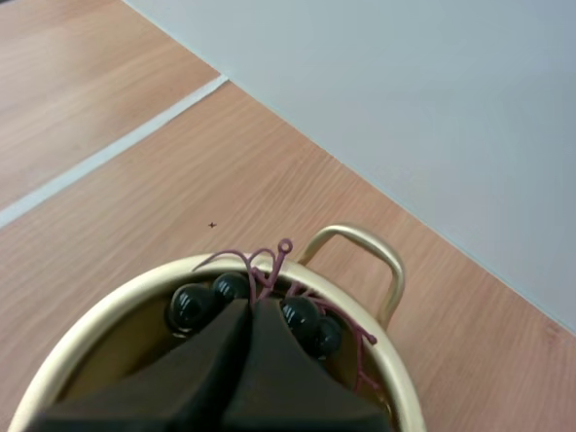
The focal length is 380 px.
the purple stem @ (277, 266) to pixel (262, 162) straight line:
14.5 centimeters.
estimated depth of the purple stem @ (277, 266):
18.2 centimeters.
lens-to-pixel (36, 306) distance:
23.5 centimeters.
